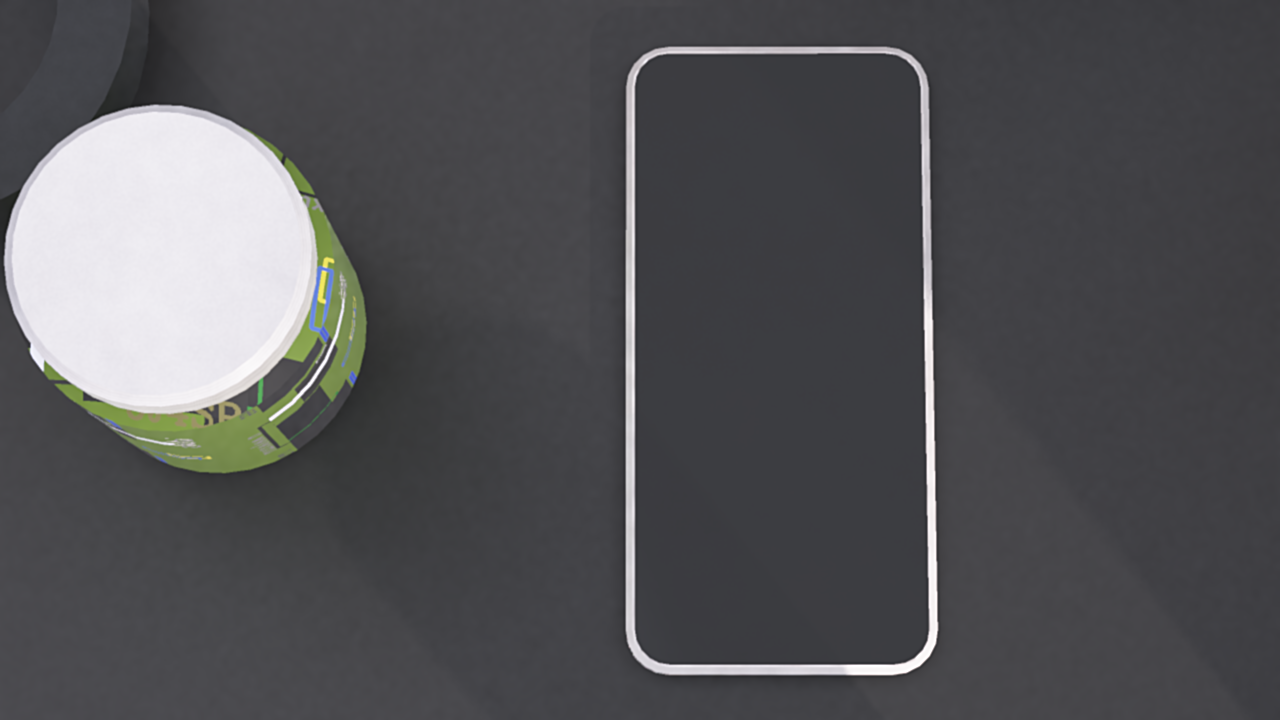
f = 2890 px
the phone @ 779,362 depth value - 69 centimeters
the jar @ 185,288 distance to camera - 60 centimeters
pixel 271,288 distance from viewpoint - 60 centimeters
